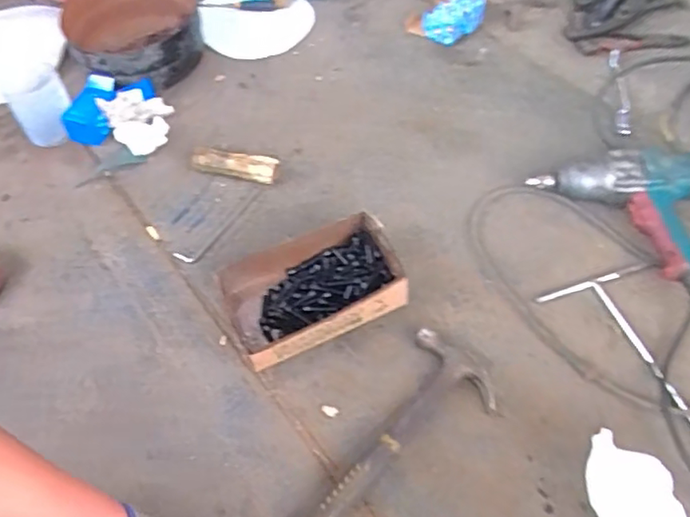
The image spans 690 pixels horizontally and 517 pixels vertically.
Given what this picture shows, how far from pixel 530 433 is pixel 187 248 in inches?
21.81

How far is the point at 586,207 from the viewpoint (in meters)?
0.921

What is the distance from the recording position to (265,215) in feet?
3.136

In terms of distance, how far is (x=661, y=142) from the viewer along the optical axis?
1020 mm

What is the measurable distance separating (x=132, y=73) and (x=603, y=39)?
92.6 centimetres

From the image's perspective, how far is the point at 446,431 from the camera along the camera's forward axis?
73.2cm

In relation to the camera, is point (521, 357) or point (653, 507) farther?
point (521, 357)

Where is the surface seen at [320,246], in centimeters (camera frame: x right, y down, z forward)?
(-3.6, -1.7, 86.2)

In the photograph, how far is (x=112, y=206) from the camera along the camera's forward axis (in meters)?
0.964

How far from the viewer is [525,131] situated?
3.444 feet

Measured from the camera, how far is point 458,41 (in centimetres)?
122.5

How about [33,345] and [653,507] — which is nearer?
[653,507]

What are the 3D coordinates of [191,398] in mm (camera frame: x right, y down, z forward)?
(-200, 182, 768)

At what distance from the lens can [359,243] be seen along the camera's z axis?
868 millimetres

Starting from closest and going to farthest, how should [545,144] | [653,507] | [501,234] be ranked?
[653,507], [501,234], [545,144]

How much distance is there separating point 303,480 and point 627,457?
369 mm

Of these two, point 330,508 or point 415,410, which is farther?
point 415,410

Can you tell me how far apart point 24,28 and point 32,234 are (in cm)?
54.0

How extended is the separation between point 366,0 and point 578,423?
104.2 centimetres

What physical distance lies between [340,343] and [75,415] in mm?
353

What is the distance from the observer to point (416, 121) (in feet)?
3.551

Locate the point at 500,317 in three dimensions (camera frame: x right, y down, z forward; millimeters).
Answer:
(219, 83, 837)

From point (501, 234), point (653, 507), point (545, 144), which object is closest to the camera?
point (653, 507)
